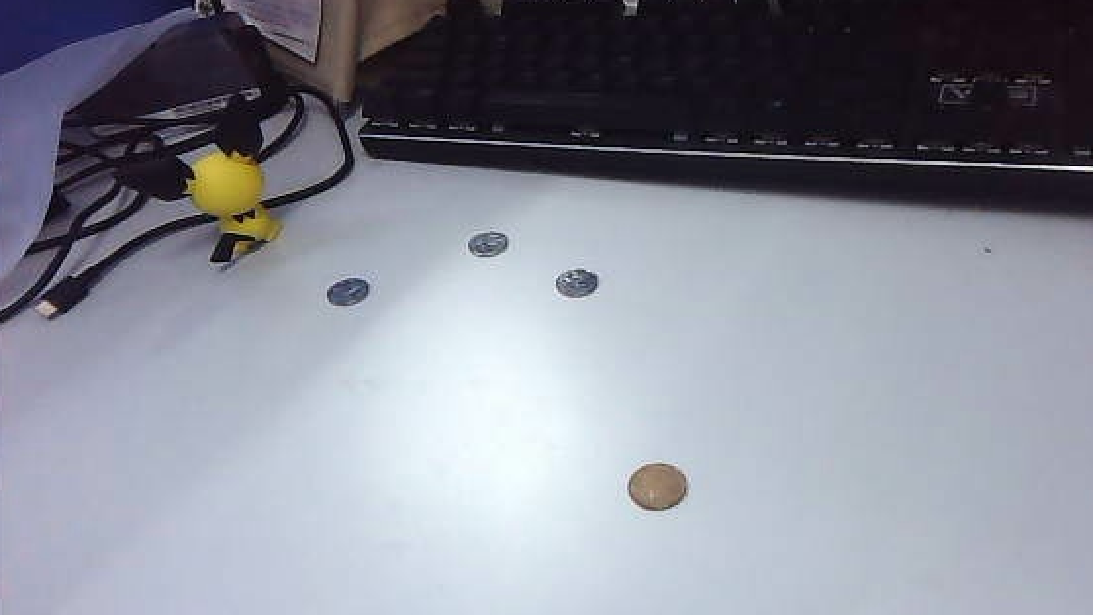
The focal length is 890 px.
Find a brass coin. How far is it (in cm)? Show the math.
Position in the image: (657, 484)
Edges: (627, 486), (686, 486)
Size in the image = 686 - 627 = 59 px
Physical size ~ 2.0 cm
Distance from the camera = focal length * physical size / size in the image = 890 * 2.0 / 59 = 30.2 cm
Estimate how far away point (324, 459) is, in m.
0.33
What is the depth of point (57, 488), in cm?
33.3
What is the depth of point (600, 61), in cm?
46.6
